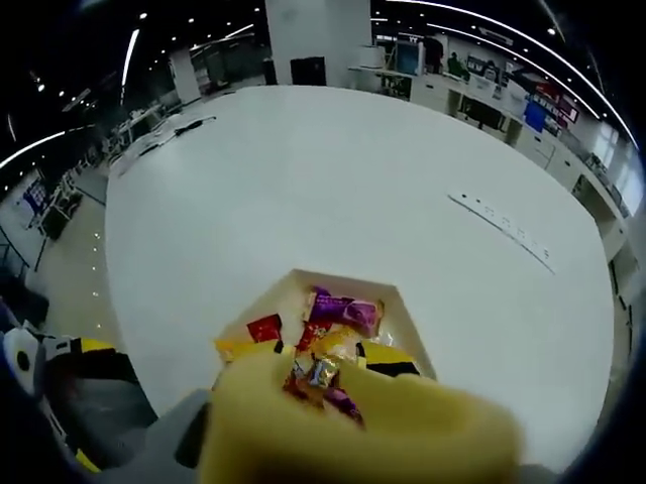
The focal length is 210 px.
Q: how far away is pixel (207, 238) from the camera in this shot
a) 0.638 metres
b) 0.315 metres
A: b)
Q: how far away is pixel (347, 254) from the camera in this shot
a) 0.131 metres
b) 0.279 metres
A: b)
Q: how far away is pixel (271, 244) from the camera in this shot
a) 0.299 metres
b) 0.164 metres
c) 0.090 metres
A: a)
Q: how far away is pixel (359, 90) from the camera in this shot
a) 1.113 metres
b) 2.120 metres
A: b)
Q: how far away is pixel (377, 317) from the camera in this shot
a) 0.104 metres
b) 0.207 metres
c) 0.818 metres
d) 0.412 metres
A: b)
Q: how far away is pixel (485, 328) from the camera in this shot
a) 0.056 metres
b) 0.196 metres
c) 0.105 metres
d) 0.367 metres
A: b)
